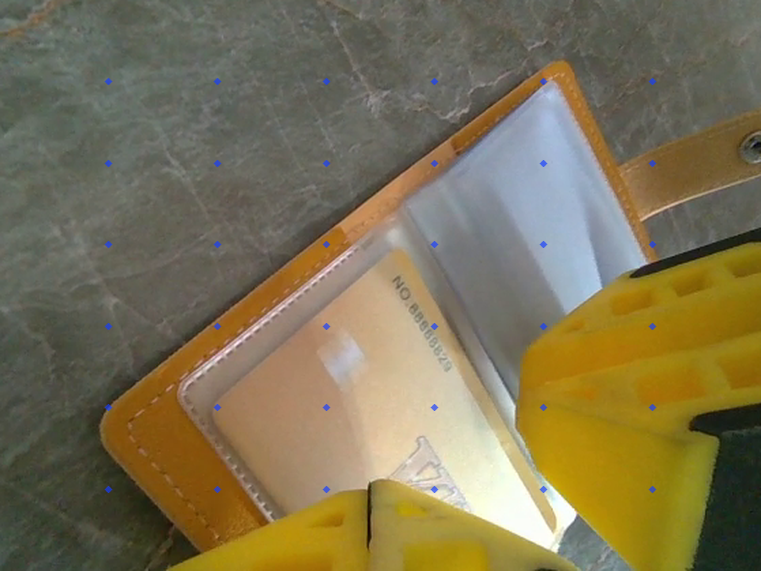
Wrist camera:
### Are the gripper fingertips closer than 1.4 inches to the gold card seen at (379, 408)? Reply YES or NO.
YES

